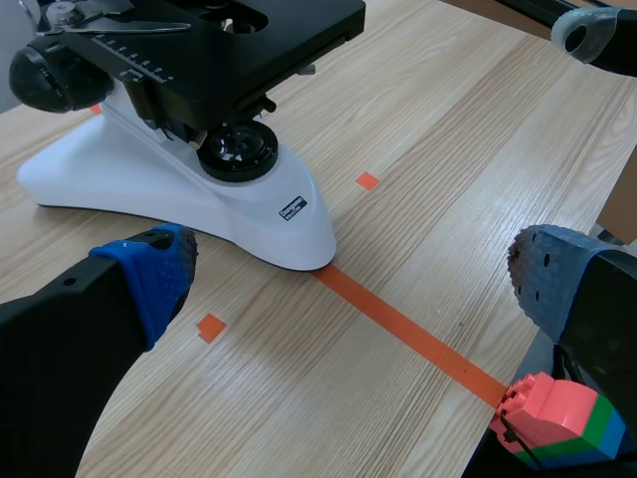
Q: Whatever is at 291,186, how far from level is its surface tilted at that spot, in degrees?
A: 28 degrees.
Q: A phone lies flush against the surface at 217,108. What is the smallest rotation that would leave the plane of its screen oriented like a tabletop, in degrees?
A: 89 degrees.
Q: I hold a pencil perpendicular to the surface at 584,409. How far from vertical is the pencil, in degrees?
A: 13 degrees.
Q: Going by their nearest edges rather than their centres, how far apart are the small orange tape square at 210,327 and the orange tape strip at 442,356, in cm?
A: 8.9 centimetres.
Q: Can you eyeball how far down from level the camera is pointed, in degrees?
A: 54 degrees.
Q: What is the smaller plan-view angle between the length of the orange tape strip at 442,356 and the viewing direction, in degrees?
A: 52 degrees.
